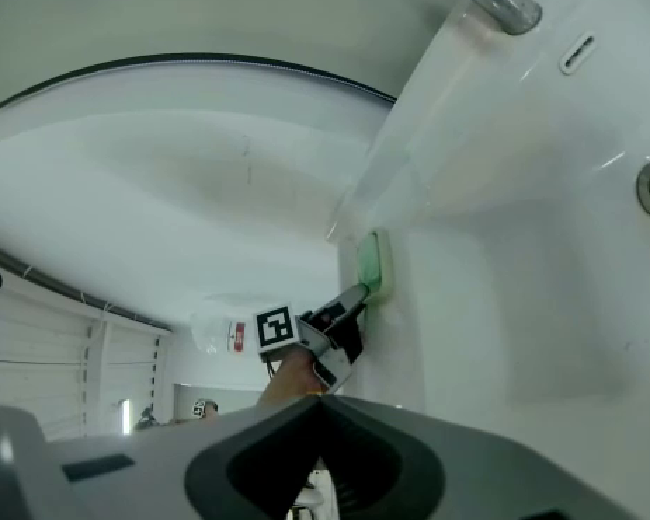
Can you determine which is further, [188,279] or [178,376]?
[178,376]

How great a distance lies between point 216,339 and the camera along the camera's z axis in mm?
1221

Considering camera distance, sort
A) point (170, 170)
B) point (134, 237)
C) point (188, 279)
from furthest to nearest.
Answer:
point (188, 279) > point (134, 237) > point (170, 170)

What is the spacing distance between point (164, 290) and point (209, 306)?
323 mm

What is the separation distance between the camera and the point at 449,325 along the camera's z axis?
0.780 feet

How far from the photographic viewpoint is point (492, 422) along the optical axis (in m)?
0.167

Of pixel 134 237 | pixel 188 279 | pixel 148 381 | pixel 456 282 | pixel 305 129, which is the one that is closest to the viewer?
pixel 456 282

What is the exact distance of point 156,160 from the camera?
12.56 inches

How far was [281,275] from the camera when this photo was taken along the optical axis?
0.850 meters

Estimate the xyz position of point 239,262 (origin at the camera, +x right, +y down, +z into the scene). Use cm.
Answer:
(-31.2, 0.5, 74.2)

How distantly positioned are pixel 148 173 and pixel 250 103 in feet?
0.831

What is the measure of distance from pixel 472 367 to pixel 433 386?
5.6 centimetres

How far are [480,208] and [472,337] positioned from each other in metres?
0.168

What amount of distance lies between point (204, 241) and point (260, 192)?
306mm

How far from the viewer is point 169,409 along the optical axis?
2.773 meters

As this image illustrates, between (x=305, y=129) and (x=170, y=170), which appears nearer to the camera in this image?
(x=305, y=129)

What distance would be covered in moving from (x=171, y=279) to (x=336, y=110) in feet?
3.386

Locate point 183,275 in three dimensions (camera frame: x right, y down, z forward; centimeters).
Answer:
(-65.8, 5.6, 86.9)

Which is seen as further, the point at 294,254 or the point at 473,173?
the point at 294,254

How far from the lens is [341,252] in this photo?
499 mm

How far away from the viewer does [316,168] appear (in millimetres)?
372

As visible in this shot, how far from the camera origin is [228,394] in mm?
3109

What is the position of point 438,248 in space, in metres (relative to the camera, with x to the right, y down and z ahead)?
(0.159, -0.019, 0.282)
